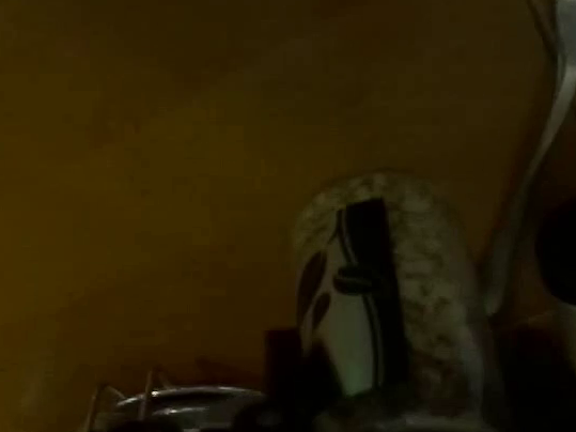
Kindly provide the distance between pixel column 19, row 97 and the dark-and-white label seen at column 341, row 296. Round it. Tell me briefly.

Close to 6in.

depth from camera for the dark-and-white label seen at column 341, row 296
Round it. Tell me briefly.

7in, roughly.

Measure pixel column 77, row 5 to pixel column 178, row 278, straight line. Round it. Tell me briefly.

Straight line: 5in.

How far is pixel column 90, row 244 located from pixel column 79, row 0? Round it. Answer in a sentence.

They're about 4in apart.

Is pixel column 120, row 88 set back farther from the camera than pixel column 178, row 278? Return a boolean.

False

